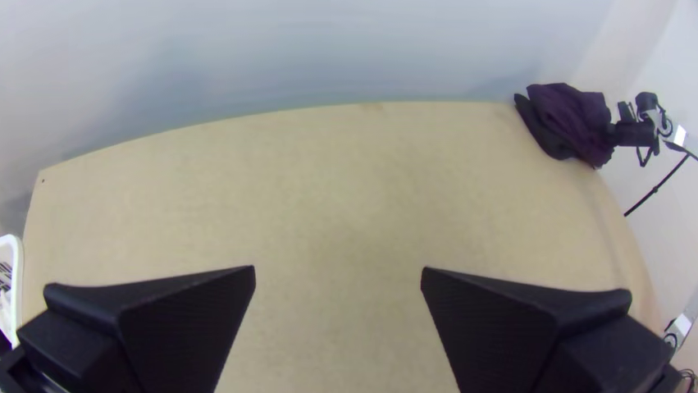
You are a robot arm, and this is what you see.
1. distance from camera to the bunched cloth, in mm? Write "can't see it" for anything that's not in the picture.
483 mm
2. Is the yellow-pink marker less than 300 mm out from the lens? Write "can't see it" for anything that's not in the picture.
can't see it
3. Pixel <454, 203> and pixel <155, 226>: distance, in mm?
379 mm
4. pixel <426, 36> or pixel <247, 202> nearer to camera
pixel <247, 202>
